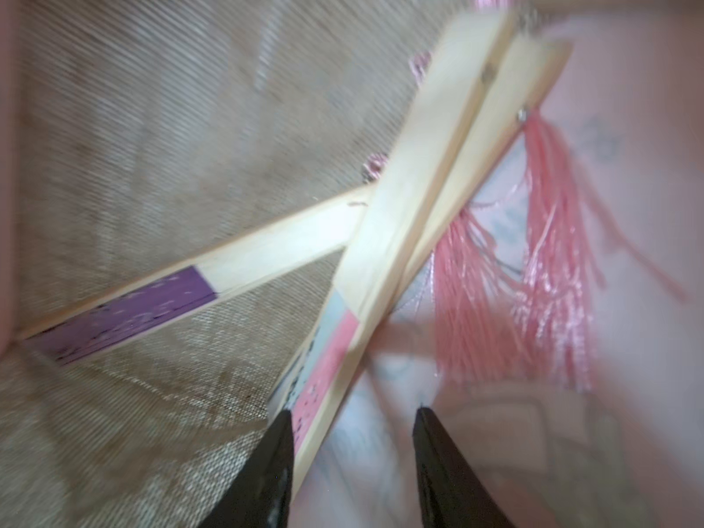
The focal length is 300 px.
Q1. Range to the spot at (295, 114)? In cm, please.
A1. around 10.4 centimetres

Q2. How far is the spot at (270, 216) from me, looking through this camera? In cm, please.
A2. around 12.3 centimetres

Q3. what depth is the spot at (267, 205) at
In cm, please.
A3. around 12.1 centimetres

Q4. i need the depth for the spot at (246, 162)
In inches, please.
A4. around 4.3 inches

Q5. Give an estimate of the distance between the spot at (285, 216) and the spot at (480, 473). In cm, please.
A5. around 12.2 centimetres

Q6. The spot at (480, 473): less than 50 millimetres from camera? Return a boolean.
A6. false

